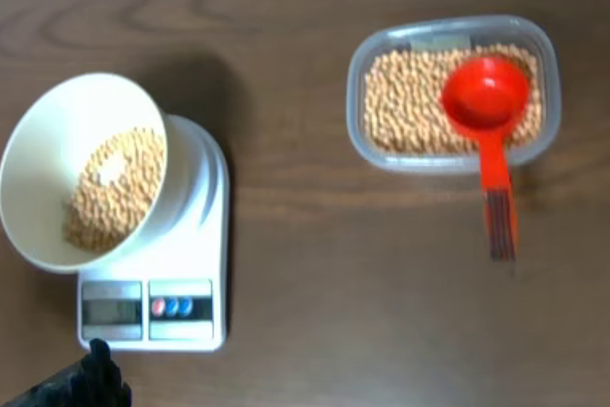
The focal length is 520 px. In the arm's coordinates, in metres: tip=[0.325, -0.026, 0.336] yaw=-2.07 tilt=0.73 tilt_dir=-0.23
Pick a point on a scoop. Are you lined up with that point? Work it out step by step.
Scoop: at (486, 90)
Going straight down, the gripper lands at: (462, 345)
Gap right in the picture ≈ 0.031 m
Gap up in the picture ≈ 0.194 m
Picture right, in the arm's axes = (cos(yaw), sin(yaw)) = (cos(-2.07), sin(-2.07)) = (-0.479, -0.878)
Picture up, in the arm's axes = (-sin(yaw), cos(yaw)) = (0.878, -0.479)
Move = gap right × picture right + gap up × picture up = 0.031 × (-0.479, -0.878) + 0.194 × (0.878, -0.479) = (0.155, -0.120) m
New position = tip + move = (0.325, -0.026) + (0.155, -0.120) = (0.480, -0.146) m
Distance to move = √(0.155² + (-0.120)²) = 0.196 m
Lined up (within 0.02 m)? 0.196 ≥ 0.02, so no
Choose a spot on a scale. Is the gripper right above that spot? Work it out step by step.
Scale: at (152, 296)
Going straight down, the gripper lands at: (462, 345)
Gap right in the picture ≈ -0.278 m
Gap up in the picture ≈ 0.041 m
Picture right, in the arm's axes = (cos(yaw), sin(yaw)) = (cos(-2.07), sin(-2.07)) = (-0.479, -0.878)
Picture up, in the arm's axes = (-sin(yaw), cos(yaw)) = (0.878, -0.479)
Move = gap right × picture right + gap up × picture up = -0.278 × (-0.479, -0.878) + 0.041 × (0.878, -0.479) = (0.169, 0.224) m
New position = tip + move = (0.325, -0.026) + (0.169, 0.224) = (0.494, 0.198) m
Distance to move = √(0.169² + 0.224²) = 0.281 m
Lined up (within 0.02 m)? 0.281 ≥ 0.02, so no
